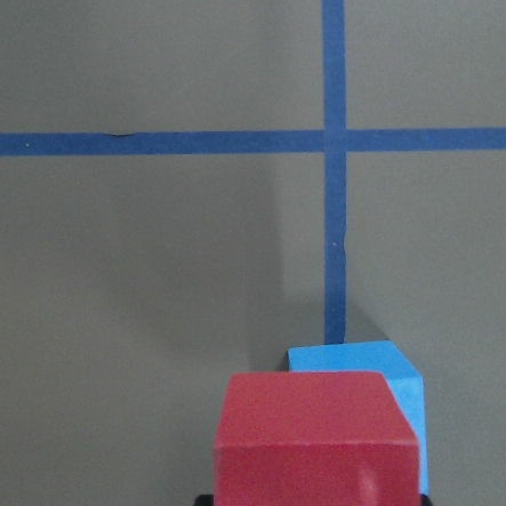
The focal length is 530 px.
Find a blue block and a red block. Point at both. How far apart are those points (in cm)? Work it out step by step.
Blue block: at (379, 356), depth ~ 22.7 cm
Red block: at (303, 438), depth ~ 13.5 cm
Gap across the image ~ 3.8 cm
Depth gap = 22.7 - 13.5 = 9.2 cm
Straight-line distance = sqrt(gap across the image**2 + depth gap**2) = sqrt(3.8**2 + 9.2**2) = 10.0 cm
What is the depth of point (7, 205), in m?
0.238
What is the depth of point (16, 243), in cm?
24.0
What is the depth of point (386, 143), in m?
0.241
